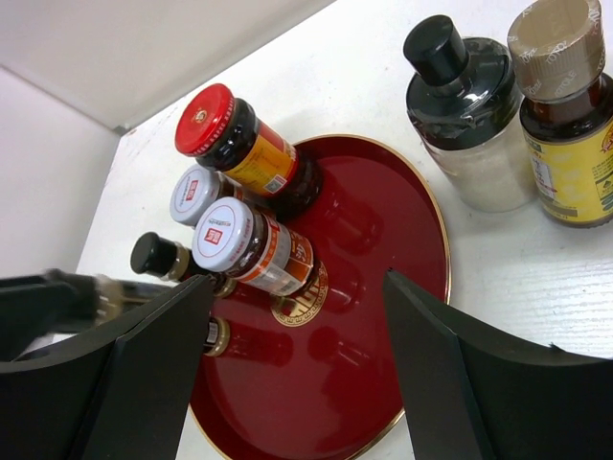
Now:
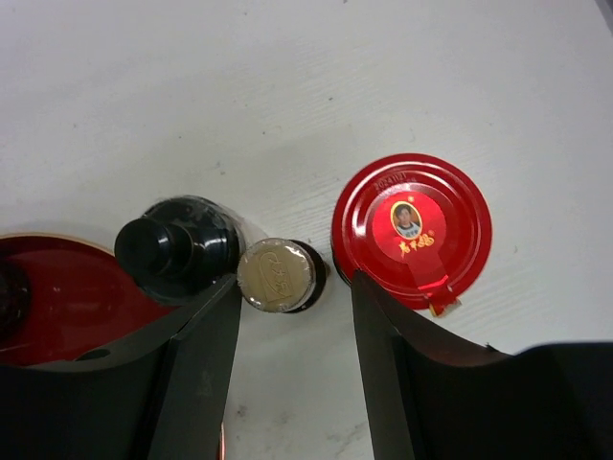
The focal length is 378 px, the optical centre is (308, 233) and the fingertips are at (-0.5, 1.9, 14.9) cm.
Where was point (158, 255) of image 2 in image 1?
[434, 41]
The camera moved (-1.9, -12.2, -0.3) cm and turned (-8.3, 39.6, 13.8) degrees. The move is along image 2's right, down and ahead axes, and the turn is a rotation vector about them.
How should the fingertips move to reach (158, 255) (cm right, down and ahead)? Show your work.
In image 1: (434, 41)
Lens distortion: small
Corrected for the turn = (434, 41) rotated by (8.3, -39.6, -13.8) degrees = (95, -44)
Shift in y = -44 − 255 = -299 px
Pixels from centre = -44 − 233 = -277 px
Depth = (focal length × move down − pixels from centre × move ahead) / shift = (378 × (-12.2) − (-277) × (-0.3)) / (-299) = (-4611.6 − 83.1) / (-299) = -4694.7 / (-299) = 15.7 cm
Right of the camera = (x − centre x) × depth / focal length = (158 − 308) × 15.7 / 378 = -6.2 cm
Down from the camera = (y − centre y) × depth / focal length = (255 − 233) × 15.7 / 378 = 0.9 cm
Offset = (right, down, depth) − fingertips = (-6.2, 0.9, 15.7) − (-0.5, 1.9, 14.9) = (-5.7, -1.0, 0.8) cm
Between the fingers? no
